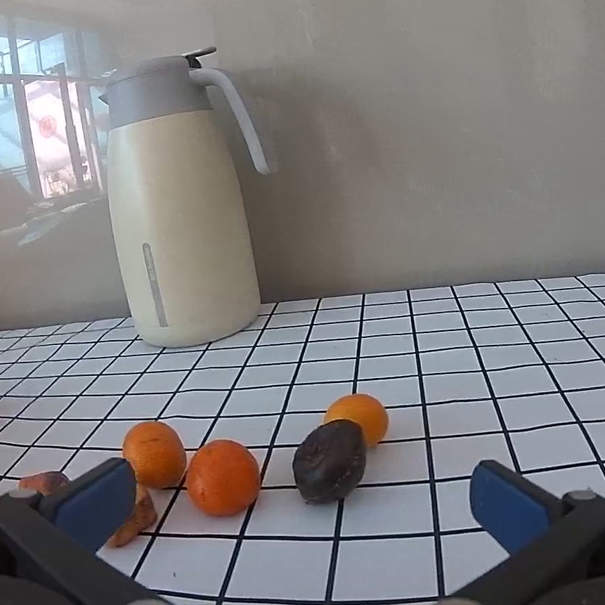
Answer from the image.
From where this photo was taken, how far away is the small round orange fruit @ (222,483)? A rough figure will do. Answer: roughly 25 cm
need width of the small round orange fruit @ (222,483)
A rough figure will do. Answer: roughly 4 cm
